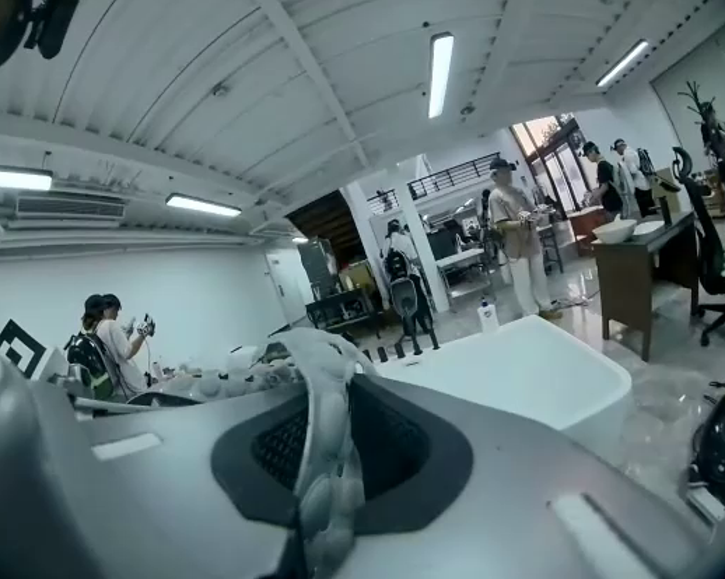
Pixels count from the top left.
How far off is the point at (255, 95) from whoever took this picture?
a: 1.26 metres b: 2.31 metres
a: 1.26 metres
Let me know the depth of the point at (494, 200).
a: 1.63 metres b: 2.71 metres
a: 1.63 metres
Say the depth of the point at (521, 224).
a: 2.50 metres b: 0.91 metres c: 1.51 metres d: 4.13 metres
c: 1.51 metres
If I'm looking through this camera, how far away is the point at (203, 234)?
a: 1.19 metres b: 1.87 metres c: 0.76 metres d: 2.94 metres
d: 2.94 metres
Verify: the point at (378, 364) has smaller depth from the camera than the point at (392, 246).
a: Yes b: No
a: Yes
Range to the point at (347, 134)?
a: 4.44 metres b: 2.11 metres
b: 2.11 metres
